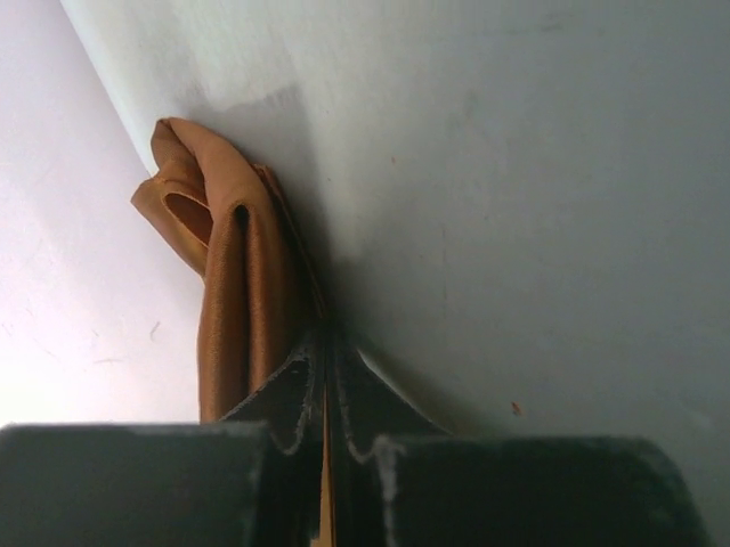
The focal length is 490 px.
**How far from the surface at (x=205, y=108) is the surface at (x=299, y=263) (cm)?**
Approximately 7.5 cm

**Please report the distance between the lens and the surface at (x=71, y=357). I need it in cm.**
Approximately 81.0 cm

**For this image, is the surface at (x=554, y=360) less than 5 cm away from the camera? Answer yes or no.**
No

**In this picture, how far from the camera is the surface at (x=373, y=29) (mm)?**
Approximately 65 mm

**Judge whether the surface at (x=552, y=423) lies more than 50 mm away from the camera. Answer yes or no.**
Yes

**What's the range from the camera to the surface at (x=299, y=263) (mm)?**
Approximately 148 mm

